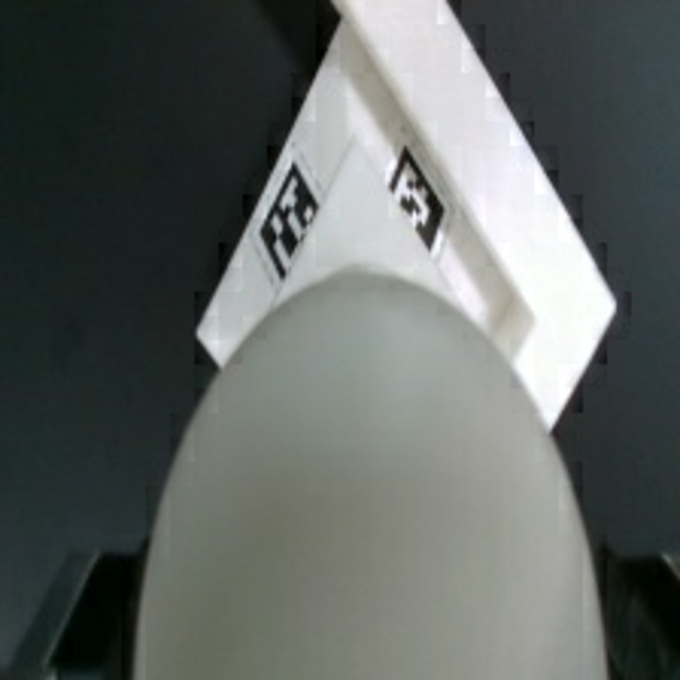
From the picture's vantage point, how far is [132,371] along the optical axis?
0.641ft

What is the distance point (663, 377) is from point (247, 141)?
7.07 inches

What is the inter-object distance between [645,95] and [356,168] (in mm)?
131

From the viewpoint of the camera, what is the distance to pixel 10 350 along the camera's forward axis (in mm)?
193

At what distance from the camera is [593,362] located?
20.0cm

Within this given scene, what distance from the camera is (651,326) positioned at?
0.651ft

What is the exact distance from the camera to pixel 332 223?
0.415ft

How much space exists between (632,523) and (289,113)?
17.7 cm

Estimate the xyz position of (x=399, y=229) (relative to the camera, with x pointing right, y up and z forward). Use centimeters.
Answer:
(1.4, 1.6, 12.7)

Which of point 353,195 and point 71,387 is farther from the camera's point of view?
point 71,387

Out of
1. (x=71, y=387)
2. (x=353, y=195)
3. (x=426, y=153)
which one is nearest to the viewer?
(x=353, y=195)

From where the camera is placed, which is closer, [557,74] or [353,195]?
[353,195]

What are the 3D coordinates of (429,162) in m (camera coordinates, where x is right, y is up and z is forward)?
(0.031, 0.035, 0.175)

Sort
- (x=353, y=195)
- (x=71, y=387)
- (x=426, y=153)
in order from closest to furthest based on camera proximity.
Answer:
(x=353, y=195) < (x=426, y=153) < (x=71, y=387)

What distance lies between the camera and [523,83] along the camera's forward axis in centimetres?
18.4

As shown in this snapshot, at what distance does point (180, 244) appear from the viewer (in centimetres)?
18.9

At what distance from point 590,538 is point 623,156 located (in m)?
0.093

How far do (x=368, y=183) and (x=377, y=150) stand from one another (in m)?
0.048

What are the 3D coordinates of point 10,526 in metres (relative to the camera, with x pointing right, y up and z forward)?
(-0.142, -0.046, 0.203)

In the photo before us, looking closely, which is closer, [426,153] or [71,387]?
[426,153]

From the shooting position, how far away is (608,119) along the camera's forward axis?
0.186m

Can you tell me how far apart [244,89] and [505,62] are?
0.099m

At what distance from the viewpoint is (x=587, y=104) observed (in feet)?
0.608
